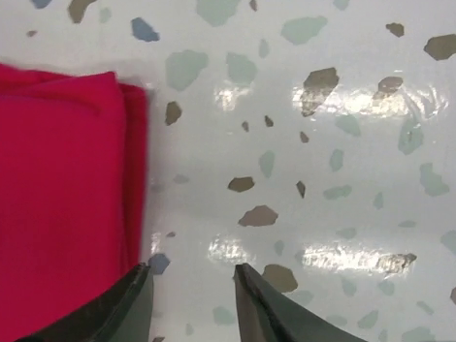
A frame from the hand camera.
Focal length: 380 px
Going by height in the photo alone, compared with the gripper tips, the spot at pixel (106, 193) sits higher.
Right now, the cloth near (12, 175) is 112 millimeters from the gripper tips.
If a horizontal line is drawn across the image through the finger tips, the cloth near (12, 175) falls above it.
